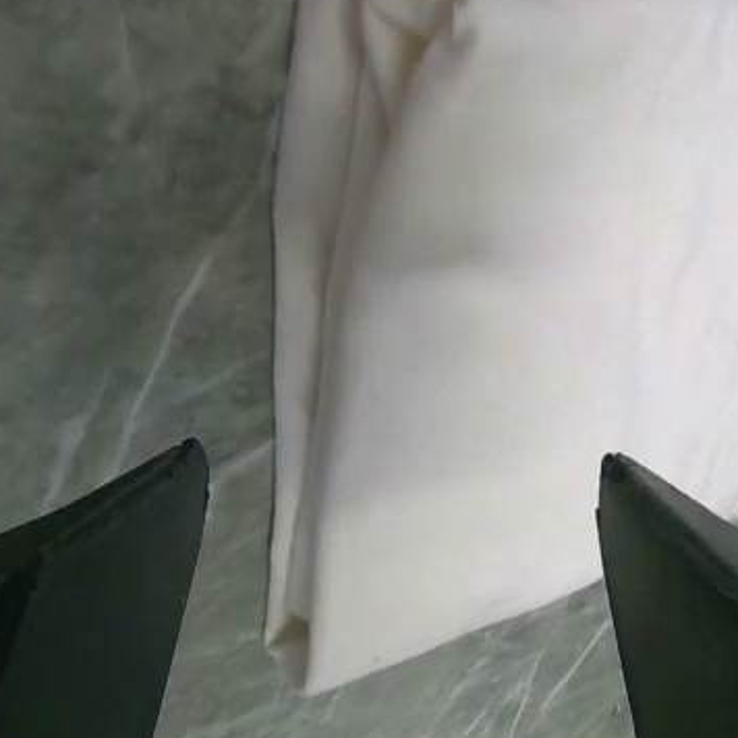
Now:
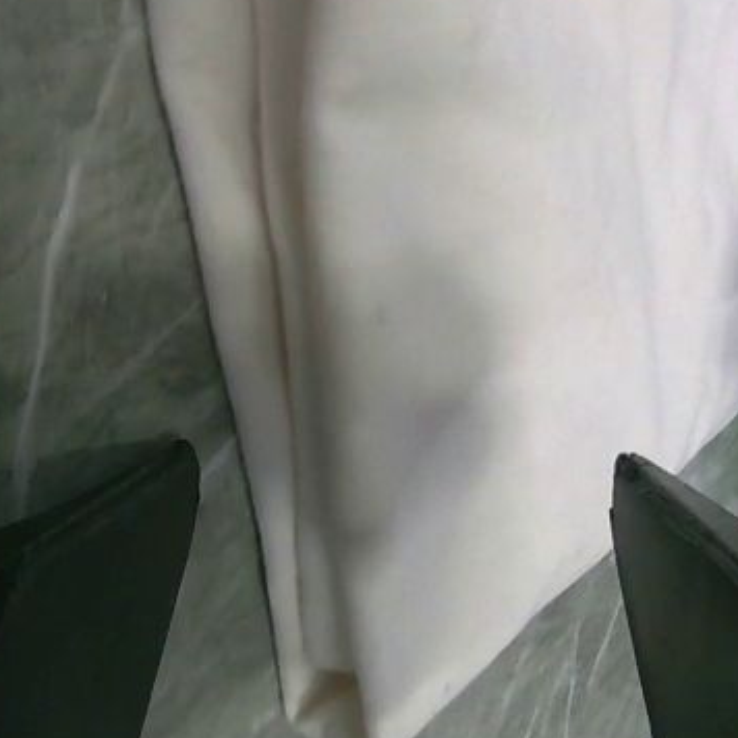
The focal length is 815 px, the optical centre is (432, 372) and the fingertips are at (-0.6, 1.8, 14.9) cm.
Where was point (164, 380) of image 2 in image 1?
[234, 393]
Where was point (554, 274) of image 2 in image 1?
[535, 389]
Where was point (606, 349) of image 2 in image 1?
[575, 450]
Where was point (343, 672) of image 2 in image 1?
[304, 619]
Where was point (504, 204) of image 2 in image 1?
[498, 336]
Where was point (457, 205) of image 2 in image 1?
[455, 331]
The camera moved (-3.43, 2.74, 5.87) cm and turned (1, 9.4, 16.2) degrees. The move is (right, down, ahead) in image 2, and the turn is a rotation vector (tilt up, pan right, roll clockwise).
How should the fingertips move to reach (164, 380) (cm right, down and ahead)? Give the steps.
Same point in image 1: (234, 393)
Lens distortion: small
Without the rotation = (234, 393) rotated by (-1, -9.4, -16.2) degrees = (104, 486)
Parallax in y = 486 − 380 = 106 px
Pixels from centre = 486 − 372 = 114 px
Depth = (focal length × move down − pixels from centre × move ahead) ÷ parallax = (815 × 2.74 − 114 × 5.87) ÷ 106 = (2233.1 − 669.18) ÷ 106 = 1563.92 ÷ 106 = 14.8 cm
Right of the camera = (x − centre x) × depth ÷ focal length = (164 − 432) × 14.8 ÷ 815 = -4.9 cm
Down from the camera = (y − centre y) × depth ÷ focal length = (380 − 372) × 14.8 ÷ 815 = 0.1 cm
From the fingertips = (right, down, depth) − fingertips = (-4.9, 0.1, 14.8) − (-0.6, 1.8, 14.9) = (-4.3, -1.7, -0.1) cm
Would closing now pinch that exact spot? maybe
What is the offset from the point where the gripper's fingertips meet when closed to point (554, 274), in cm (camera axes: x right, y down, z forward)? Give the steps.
Same point in image 1: (535, 389)
Lens distortion: small
Without the rotation = (535, 389) rotated by (-1, -9.4, -16.2) degrees = (405, 392)
Parallax in x = 405 − 554 = -149 px
Pixels from centre = 405 − 432 = -27 px
Depth = (focal length × move right − pixels from centre × move ahead) ÷ parallax = (815 × (-3.43) − (-27) × 5.87) ÷ (-149) = (-2795.45 − (-158.49)) ÷ (-149) = -2636.96 ÷ (-149) = 17.7 cm
Right of the camera = (x − centre x) × depth ÷ focal length = (554 − 432) × 17.7 ÷ 815 = 2.6 cm
Down from the camera = (y − centre y) × depth ÷ focal length = (274 − 372) × 17.7 ÷ 815 = -2.1 cm
From the fingertips = (right, down, depth) − fingertips = (2.6, -2.1, 17.7) − (-0.6, 1.8, 14.9) = (3.2, -3.9, 2.8) cm
Would closing now pinch that exact spot? no
